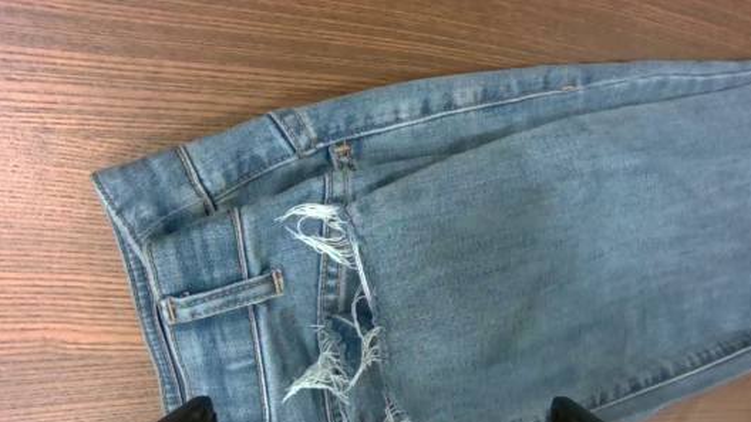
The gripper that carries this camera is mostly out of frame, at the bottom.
The jeans located at <447, 249> lie at roughly 25.2 cm from the camera.
Centering the tool tip on the jeans located at <447, 249> calls for a sideways translation of 3.3 cm right.
